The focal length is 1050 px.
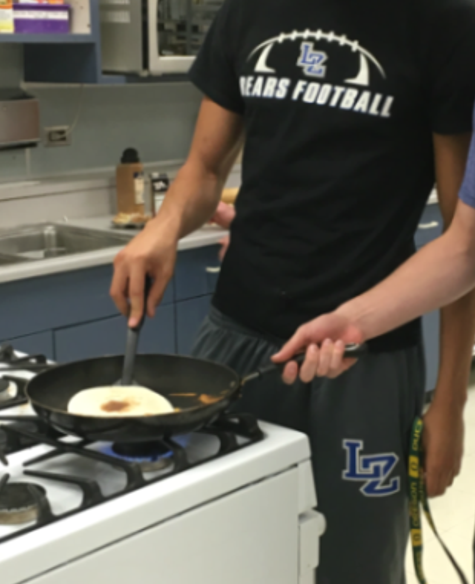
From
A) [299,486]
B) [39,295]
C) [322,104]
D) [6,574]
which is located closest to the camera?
[6,574]

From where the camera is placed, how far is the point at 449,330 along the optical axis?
172 cm

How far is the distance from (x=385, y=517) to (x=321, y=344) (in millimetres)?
375

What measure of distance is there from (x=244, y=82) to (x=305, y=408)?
1.84 ft

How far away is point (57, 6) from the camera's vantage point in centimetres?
327

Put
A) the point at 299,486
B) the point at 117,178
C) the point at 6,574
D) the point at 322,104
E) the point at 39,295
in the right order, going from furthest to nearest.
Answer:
the point at 117,178 > the point at 39,295 > the point at 322,104 > the point at 299,486 > the point at 6,574

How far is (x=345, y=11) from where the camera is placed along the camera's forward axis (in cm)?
171

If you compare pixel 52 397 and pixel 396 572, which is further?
pixel 396 572

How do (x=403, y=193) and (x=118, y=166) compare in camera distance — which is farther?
(x=118, y=166)

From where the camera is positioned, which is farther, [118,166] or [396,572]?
[118,166]

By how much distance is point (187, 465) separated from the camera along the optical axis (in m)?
1.27

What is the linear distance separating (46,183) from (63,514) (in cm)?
258

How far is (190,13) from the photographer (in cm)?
351

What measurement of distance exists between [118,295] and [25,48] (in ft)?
6.92

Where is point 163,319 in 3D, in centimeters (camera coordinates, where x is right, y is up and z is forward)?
(-23, -9, 324)

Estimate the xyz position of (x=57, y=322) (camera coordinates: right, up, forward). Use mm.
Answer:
(-506, -87, 2958)

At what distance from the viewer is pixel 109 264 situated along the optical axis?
3041 mm

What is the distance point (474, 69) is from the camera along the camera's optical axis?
163 centimetres

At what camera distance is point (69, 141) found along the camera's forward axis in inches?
148

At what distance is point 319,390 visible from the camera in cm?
169

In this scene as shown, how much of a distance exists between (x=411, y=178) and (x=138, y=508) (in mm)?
802

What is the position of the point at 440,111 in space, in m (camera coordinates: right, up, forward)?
(0.32, 0.28, 1.65)

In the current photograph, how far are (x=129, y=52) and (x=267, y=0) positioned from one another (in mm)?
1749
